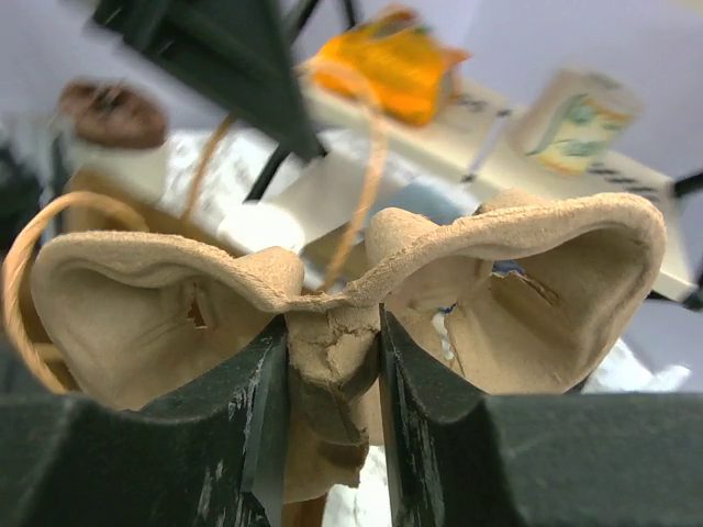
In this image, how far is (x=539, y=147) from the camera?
47.7 cm

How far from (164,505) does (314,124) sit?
0.165 m

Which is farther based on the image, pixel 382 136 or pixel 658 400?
pixel 382 136

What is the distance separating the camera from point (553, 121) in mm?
456

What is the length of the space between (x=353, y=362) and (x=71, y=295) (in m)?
0.089

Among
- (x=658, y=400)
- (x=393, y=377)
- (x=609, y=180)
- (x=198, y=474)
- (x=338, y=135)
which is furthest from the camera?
(x=338, y=135)

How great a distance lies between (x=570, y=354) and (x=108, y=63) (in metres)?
0.736

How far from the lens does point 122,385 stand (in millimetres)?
152

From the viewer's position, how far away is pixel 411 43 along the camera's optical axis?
1.411ft

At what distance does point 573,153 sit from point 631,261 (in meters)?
0.390

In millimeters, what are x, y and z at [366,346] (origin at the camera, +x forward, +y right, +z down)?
(123, 3, 23)

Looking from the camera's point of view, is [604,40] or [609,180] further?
[604,40]

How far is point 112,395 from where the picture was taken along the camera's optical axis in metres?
0.148

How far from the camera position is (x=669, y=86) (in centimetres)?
59.5

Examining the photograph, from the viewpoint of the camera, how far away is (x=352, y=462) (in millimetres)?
137

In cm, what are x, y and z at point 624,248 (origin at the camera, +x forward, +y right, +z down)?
(12.8, 8.1, -0.5)

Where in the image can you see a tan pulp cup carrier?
(331, 298)

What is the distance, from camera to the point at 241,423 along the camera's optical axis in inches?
3.22
